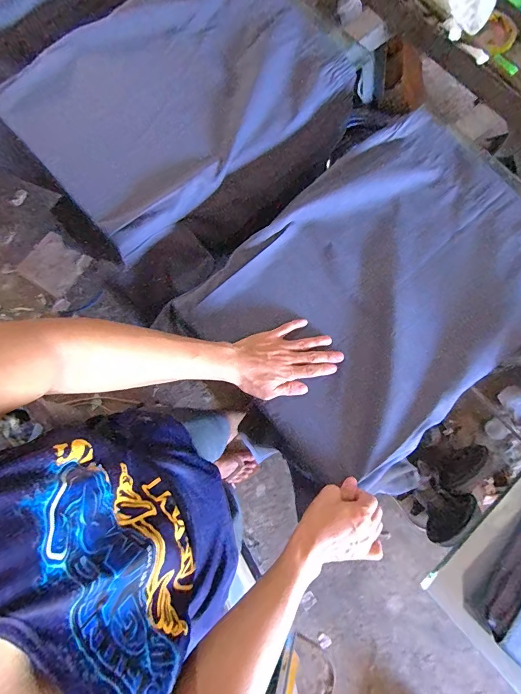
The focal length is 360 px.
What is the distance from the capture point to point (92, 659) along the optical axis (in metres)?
0.267

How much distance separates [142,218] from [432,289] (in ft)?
1.669

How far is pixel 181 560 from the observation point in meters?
0.418

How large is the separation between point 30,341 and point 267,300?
0.349 m

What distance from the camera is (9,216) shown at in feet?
5.527

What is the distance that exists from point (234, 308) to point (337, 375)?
0.201 meters

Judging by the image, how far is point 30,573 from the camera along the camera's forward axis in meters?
0.237

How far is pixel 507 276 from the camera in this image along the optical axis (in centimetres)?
58.5

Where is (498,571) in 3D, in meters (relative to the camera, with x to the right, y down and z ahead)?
(0.337, 0.316, 0.499)

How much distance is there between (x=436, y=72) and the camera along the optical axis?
2.248ft

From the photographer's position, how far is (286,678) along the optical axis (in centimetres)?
103.9

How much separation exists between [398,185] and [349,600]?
53.67 inches

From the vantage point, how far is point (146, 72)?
0.713m

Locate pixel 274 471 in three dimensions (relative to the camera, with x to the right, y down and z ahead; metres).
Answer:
(0.060, 0.480, 1.426)

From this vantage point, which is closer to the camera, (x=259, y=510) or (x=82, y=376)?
(x=82, y=376)

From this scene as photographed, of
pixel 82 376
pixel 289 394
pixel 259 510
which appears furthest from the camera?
pixel 259 510

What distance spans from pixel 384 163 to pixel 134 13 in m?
0.587

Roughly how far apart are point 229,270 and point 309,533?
16.14 inches

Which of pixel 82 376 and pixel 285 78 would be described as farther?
pixel 285 78

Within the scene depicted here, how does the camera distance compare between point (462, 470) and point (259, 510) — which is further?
point (259, 510)

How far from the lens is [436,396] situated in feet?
1.770

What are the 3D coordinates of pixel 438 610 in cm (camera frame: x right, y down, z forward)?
(61.7, 90.5, 123.7)

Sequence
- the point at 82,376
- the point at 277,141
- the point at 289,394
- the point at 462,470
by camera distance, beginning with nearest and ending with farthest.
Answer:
the point at 82,376 < the point at 289,394 < the point at 277,141 < the point at 462,470
